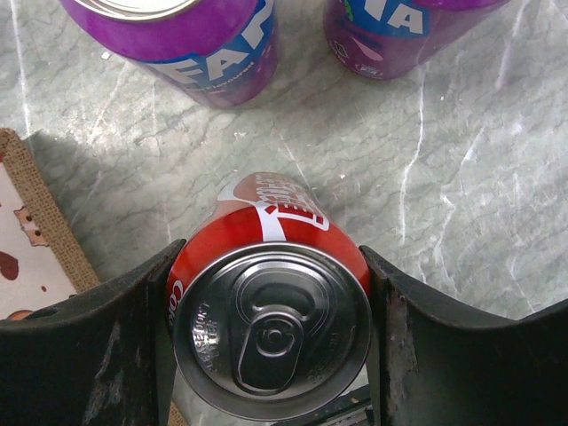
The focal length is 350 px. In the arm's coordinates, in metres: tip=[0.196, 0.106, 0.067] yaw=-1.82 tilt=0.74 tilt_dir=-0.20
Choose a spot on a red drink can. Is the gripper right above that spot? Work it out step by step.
Red drink can: pixel (267, 290)
Going straight down, the gripper lands at: (283, 249)
Error right in the picture ≈ -0.001 m
Error up in the picture ≈ 0.003 m
Picture right, in the arm's axes = (cos(yaw), sin(yaw)) = (cos(-1.82), sin(-1.82)) = (-0.247, -0.969)
Picture up, in the arm's axes = (-sin(yaw), cos(yaw)) = (0.969, -0.247)
Move = error right × picture right + error up × picture up = -0.001 × (-0.247, -0.969) + 0.003 × (0.969, -0.247) = (0.003, 0.000) m
New position = tip + move = (0.196, 0.106) + (0.003, 0.000) = (0.199, 0.106) m
Distance to move = √(0.003² + 0.000²) = 0.003 m
Lined up (within 0.02 m)? 0.003 < 0.02, so yes
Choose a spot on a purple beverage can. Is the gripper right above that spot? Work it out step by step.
Purple beverage can: pixel (214, 48)
Going straight down, the gripper lands at: (283, 249)
Error right in the picture ≈ -0.019 m
Error up in the picture ≈ 0.071 m
Picture right, in the arm's axes = (cos(yaw), sin(yaw)) = (cos(-1.82), sin(-1.82)) = (-0.247, -0.969)
Picture up, in the arm's axes = (-sin(yaw), cos(yaw)) = (0.969, -0.247)
Move = error right × picture right + error up × picture up = -0.019 × (-0.247, -0.969) + 0.071 × (0.969, -0.247) = (0.073, 0.001) m
New position = tip + move = (0.196, 0.106) + (0.073, 0.001) = (0.269, 0.107) m
Distance to move = √(0.073² + 0.001²) = 0.073 m
Lined up (within 0.02 m)? 0.073 ≥ 0.02, so no
